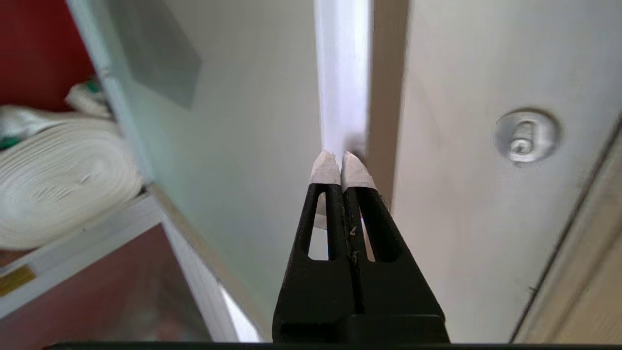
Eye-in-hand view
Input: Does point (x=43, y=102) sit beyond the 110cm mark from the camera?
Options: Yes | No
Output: No
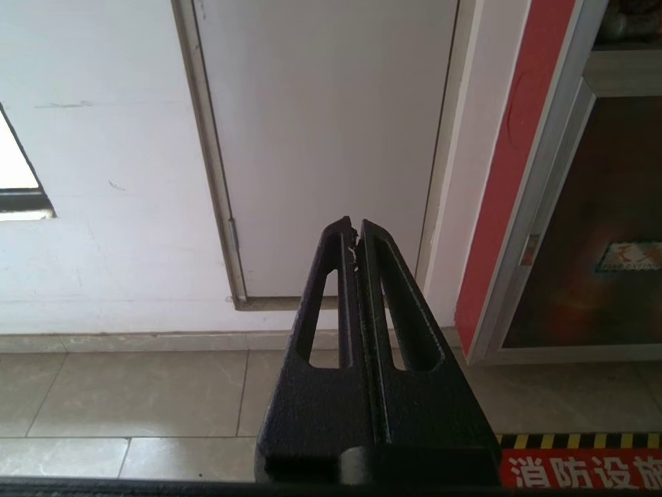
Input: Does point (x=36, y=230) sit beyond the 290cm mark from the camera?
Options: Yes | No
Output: No
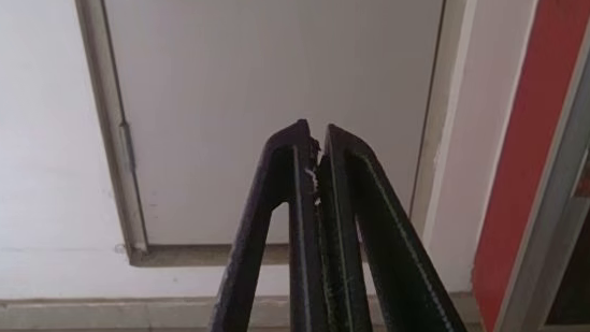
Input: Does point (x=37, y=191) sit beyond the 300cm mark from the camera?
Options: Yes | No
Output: No
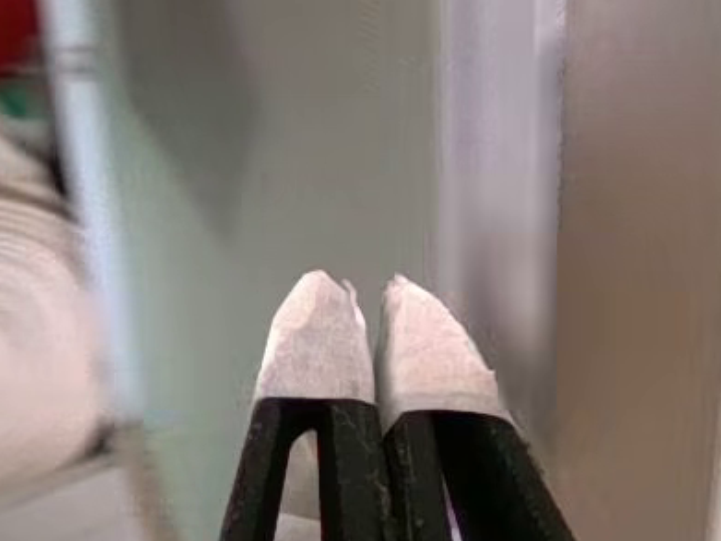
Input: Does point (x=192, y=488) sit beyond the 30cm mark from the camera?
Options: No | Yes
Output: Yes
